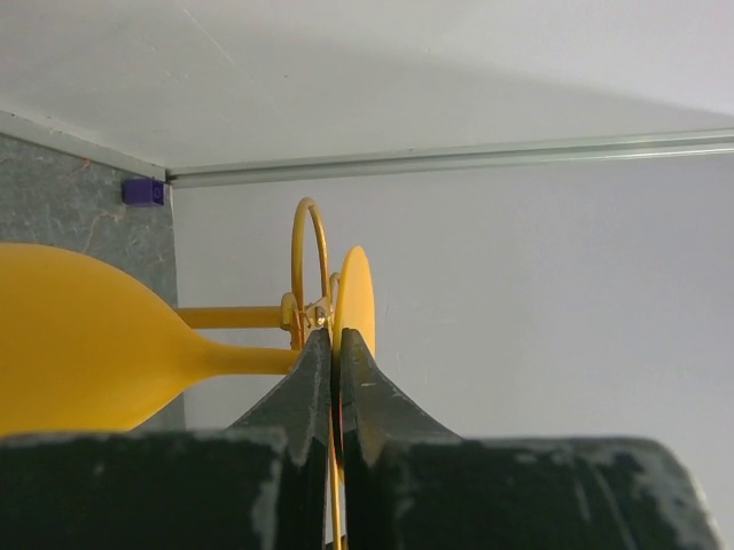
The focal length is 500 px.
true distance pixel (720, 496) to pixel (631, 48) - 687 millimetres
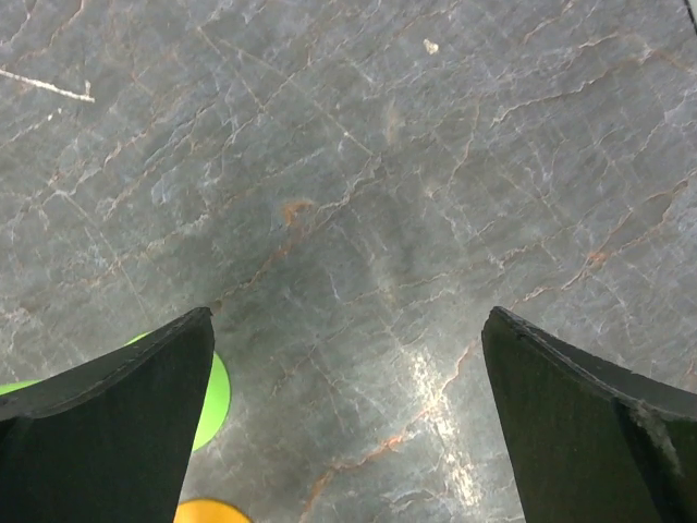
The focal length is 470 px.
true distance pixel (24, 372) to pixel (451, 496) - 265 millimetres
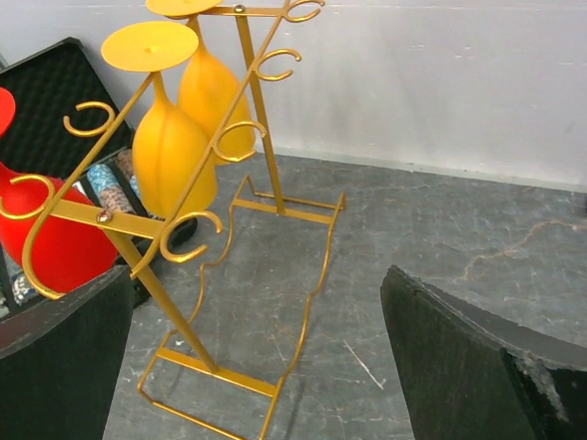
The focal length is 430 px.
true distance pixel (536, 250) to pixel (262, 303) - 356 millimetres
